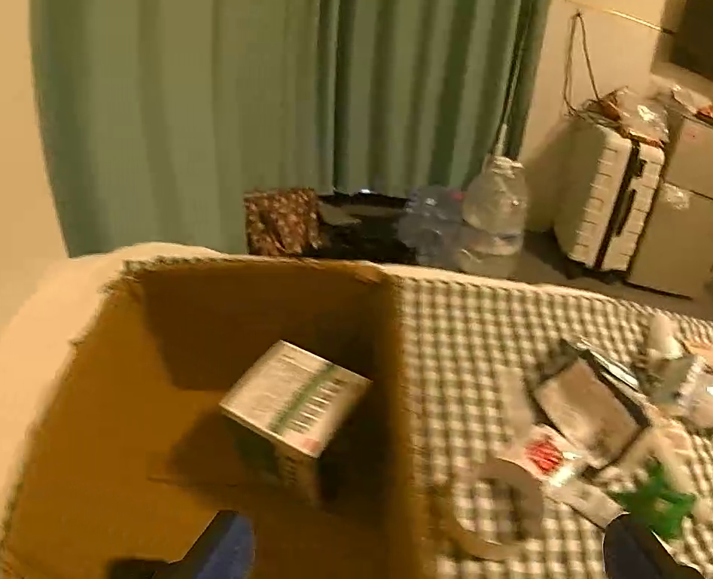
[INFO] depth of the point at (702, 81): 4.9 feet
[INFO] the point at (270, 61) ↔ the point at (562, 132) distance: 4.1 feet
[INFO] depth of the point at (594, 260): 5.6 feet
[INFO] depth diff the point at (464, 208) - the point at (479, 522): 4.4 feet
[INFO] proximity winner the point at (562, 132) vs the point at (270, 61): the point at (270, 61)
[INFO] the point at (571, 406) z-depth: 1.3 feet
